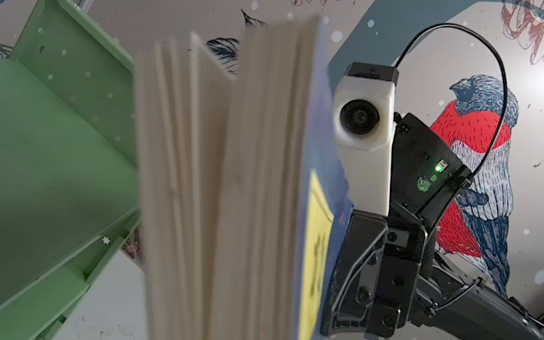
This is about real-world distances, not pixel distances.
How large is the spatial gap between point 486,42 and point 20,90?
2.106 feet

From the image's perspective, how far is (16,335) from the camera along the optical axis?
369 millimetres

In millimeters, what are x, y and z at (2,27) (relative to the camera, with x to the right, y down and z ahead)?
(-447, -215, 714)

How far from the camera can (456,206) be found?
0.731 meters

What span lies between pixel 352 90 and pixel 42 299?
0.384 m

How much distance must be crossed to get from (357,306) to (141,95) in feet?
0.673

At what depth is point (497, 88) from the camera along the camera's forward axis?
2.254ft

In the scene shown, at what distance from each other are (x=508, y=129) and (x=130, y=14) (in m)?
0.676

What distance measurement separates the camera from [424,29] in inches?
27.05

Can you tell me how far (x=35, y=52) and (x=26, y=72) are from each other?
22 mm

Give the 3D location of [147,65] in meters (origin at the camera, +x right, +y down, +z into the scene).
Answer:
(-0.020, -0.015, 0.069)

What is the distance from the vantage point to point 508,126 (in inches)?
27.42

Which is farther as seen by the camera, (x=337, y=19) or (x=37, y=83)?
(x=337, y=19)

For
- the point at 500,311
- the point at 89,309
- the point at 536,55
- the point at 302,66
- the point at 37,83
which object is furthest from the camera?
the point at 536,55

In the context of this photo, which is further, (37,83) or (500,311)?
(37,83)

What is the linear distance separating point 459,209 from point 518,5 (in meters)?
0.305

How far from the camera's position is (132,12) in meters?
0.781

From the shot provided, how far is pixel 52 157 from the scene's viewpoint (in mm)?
362

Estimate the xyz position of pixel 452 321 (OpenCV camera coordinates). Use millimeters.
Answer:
(175, 139, 387)

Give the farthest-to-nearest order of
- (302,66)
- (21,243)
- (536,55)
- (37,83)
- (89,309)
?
1. (536,55)
2. (89,309)
3. (37,83)
4. (21,243)
5. (302,66)

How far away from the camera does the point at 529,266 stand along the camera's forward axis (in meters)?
0.740

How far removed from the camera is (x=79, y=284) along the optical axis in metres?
0.475

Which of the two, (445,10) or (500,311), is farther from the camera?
(445,10)
